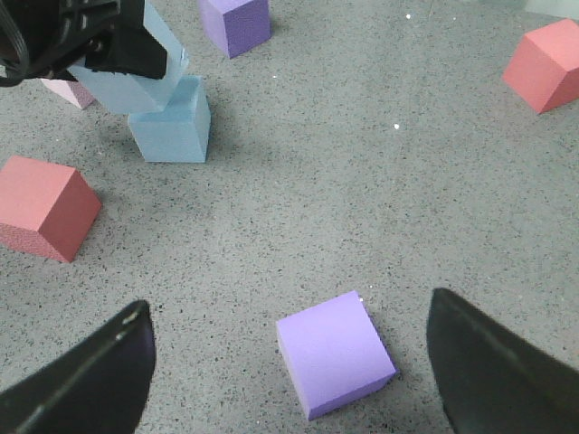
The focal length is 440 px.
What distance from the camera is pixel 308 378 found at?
28.6cm

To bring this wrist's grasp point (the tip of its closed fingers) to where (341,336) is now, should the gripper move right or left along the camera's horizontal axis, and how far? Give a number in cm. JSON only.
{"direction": "right", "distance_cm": 3.4}

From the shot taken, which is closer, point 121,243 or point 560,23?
point 121,243

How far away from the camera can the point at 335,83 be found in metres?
0.506

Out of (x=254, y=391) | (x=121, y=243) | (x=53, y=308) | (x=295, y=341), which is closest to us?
(x=295, y=341)

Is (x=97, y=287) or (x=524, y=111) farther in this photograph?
(x=524, y=111)

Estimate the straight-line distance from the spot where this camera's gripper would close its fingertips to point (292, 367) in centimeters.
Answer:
19.3

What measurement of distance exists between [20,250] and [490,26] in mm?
574

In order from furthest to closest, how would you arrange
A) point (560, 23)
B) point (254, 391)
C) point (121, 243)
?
point (560, 23)
point (121, 243)
point (254, 391)

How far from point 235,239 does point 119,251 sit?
0.337 ft

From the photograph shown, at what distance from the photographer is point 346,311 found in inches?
12.09

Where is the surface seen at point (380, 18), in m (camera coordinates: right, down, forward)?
(0.118, -0.237, 0.565)

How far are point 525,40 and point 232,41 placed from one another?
310 millimetres

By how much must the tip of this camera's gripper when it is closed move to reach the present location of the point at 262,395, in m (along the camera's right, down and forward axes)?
(-0.021, 0.110, 0.220)

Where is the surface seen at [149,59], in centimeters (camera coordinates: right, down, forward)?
(-9.9, -10.6, 32.3)

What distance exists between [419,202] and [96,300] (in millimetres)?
301

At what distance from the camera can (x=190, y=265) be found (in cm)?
39.2

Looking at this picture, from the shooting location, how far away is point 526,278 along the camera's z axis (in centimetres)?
38.4

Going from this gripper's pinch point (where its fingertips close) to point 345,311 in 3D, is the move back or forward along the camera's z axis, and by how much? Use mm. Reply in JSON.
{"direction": "forward", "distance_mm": 191}

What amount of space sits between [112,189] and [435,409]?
1.113 ft

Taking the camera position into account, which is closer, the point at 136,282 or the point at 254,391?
the point at 254,391

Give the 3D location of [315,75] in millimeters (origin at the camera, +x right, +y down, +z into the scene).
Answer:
(33, -151, 513)

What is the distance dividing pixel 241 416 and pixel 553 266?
0.950 feet

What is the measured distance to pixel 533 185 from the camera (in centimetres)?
43.3

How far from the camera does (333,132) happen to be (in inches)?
18.47

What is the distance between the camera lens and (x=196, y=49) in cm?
53.7

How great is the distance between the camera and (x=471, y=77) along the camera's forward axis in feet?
1.674
